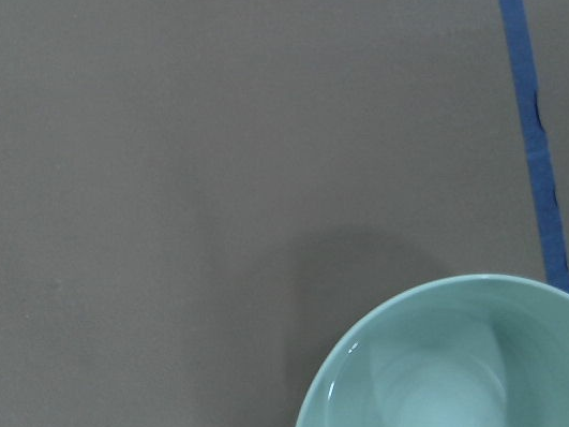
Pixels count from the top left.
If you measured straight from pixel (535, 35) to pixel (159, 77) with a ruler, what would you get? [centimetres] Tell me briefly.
From pixel (535, 35) to pixel (159, 77) it is 16.0 centimetres.
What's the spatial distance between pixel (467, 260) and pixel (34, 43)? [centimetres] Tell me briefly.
The actual distance between pixel (467, 260) and pixel (34, 43) is close to 20.0 centimetres.
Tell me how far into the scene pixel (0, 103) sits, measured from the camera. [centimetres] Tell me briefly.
The distance from the camera to pixel (0, 103) is 20.2 centimetres.
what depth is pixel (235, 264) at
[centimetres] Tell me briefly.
Pixel (235, 264) appears at a camera distance of 20.3 centimetres.
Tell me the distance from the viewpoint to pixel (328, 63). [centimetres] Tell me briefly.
From where the picture was taken, pixel (328, 63) is about 20.9 centimetres away.
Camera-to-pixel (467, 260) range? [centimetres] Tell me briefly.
The depth of pixel (467, 260) is 20.8 centimetres.
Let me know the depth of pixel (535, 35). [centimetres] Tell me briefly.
The range from the camera to pixel (535, 35) is 21.4 centimetres.
